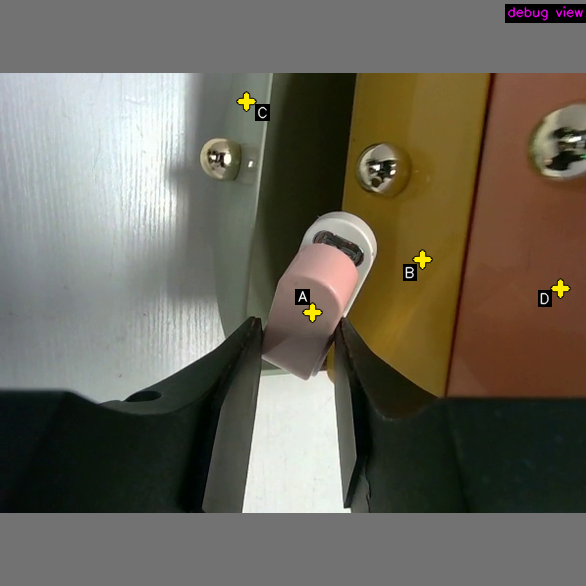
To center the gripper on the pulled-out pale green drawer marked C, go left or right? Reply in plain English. Confirmed: left.
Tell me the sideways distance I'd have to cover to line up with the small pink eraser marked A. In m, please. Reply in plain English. From here, 0.006 metres right.
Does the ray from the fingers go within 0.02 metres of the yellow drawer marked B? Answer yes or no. No
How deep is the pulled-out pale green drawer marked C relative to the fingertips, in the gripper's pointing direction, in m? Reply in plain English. 0.114 metres in the pointing direction.
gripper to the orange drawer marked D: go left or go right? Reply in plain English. Right!
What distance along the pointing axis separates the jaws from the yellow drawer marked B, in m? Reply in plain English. 0.022 metres.
